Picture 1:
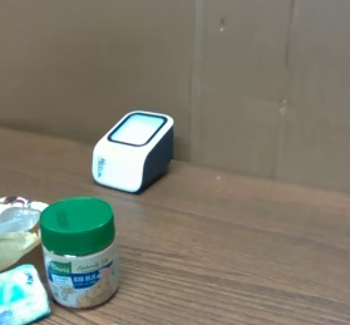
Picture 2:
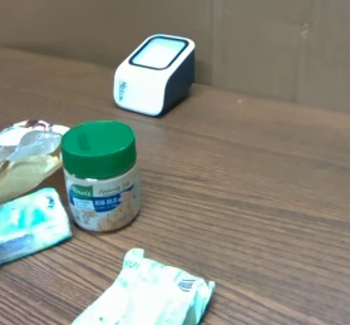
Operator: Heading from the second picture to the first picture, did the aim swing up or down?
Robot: up
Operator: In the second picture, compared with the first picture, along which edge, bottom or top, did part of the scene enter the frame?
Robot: bottom
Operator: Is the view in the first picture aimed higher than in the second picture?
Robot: yes
